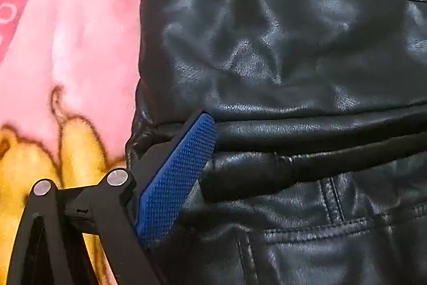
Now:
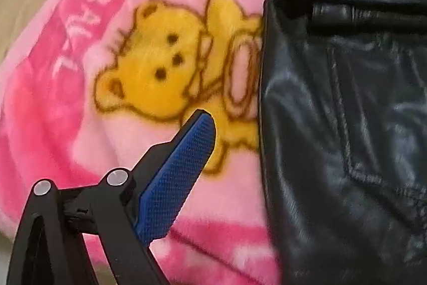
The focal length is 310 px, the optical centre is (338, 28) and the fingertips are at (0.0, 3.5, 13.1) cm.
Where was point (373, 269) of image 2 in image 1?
out of view
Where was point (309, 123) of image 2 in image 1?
out of view
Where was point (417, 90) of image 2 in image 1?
[398, 283]
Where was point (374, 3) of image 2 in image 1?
[315, 138]
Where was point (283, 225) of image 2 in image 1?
out of view
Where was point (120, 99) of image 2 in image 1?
out of view
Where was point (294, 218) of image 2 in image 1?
out of view
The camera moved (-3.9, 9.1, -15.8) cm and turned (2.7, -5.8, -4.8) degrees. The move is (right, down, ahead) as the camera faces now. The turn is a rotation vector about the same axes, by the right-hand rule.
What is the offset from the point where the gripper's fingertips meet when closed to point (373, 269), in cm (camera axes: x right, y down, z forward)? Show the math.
In image 1: out of view, so can't triangulate
Depth by eye ≈ 15.9 cm
Right of the camera ≈ 2.3 cm
Down from the camera ≈ 16.0 cm
Offset = (right, down, depth) − fingertips = (2.3, 16.0, 15.9) − (0.0, 3.5, 13.1) = (2.3, 12.5, 2.8) cm
Would closing now pinch that exact spot? no
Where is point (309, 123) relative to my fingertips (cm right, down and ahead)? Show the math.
In image 1: out of view, so can't triangulate
Depth by eye ≈ 22.4 cm
Right of the camera ≈ -2.2 cm
Down from the camera ≈ 7.1 cm
Offset = (right, down, depth) − fingertips = (-2.2, 7.1, 22.4) − (0.0, 3.5, 13.1) = (-2.2, 3.6, 9.3) cm
Would closing now pinch that exact spot? no
